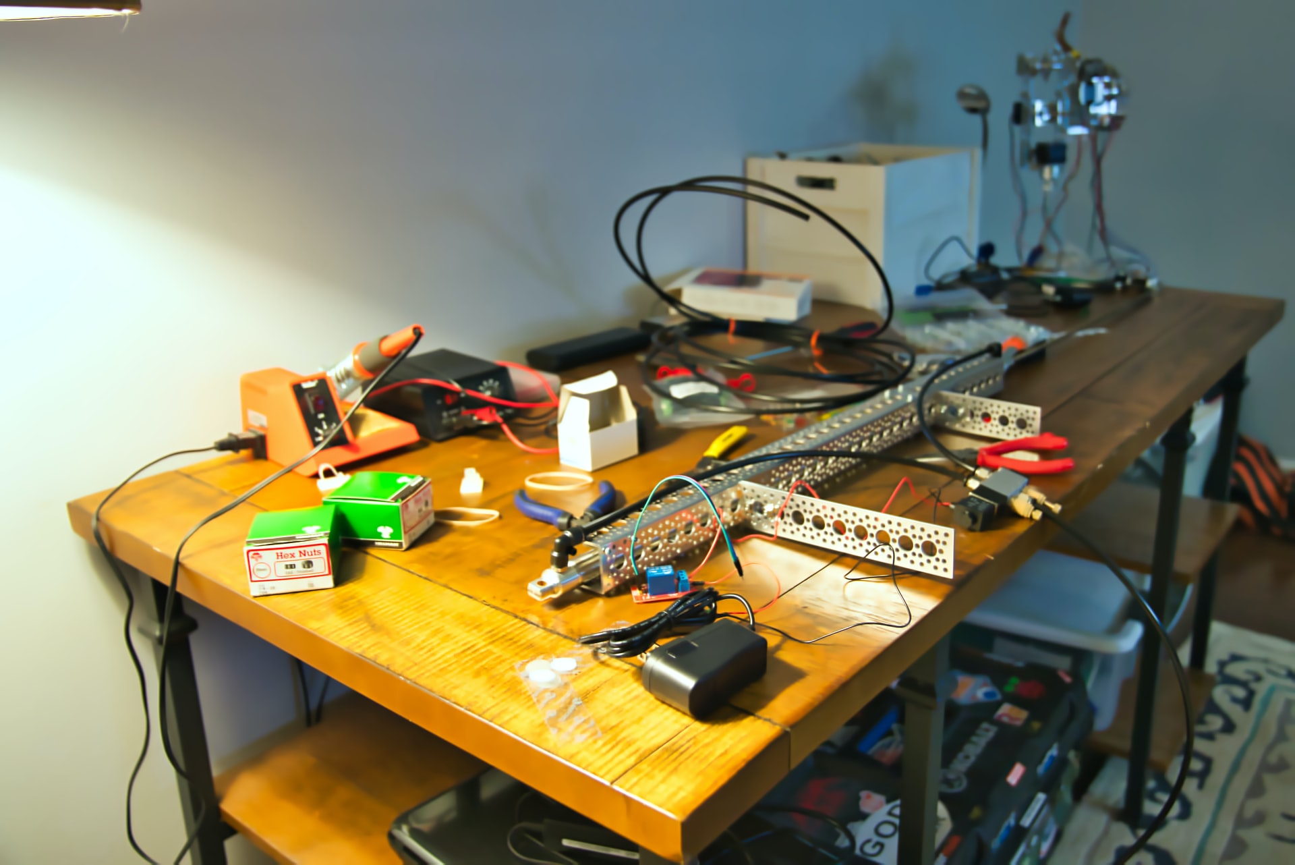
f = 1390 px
Prompt: Looking at the picture, what's the actual width of the black cable bundle near (x=701, y=322), in feet?
Response: Maybe 1.3 feet.

Prompt: The length of the orange soldering station near (x=324, y=407) is what, in feet?
Response: I'd say 0.6 feet.

Prompt: Which lies at a shorter distance from the camera: the black cable bundle near (x=701, y=322) or the orange soldering station near (x=324, y=407)?
Response: It's the orange soldering station.

Prompt: Guess the length of the white cardboard box near (x=868, y=208). (Unit: feet)
Response: It's about 1.1 feet long.

Prompt: If I drew a straight line from the black cable bundle near (x=701, y=322) to the orange soldering station near (x=324, y=407), how long would it be, in feet?
Response: Straight line: 2.0 feet.

